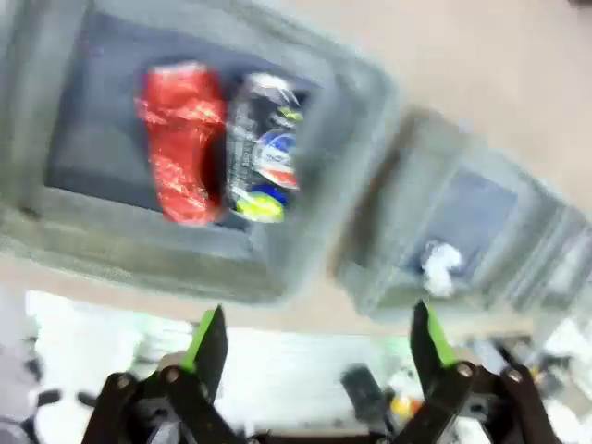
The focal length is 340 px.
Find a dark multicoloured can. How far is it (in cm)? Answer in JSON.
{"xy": [265, 115], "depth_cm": 24.1}
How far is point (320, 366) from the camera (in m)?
0.736
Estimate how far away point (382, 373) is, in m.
0.836
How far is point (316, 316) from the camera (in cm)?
42.5
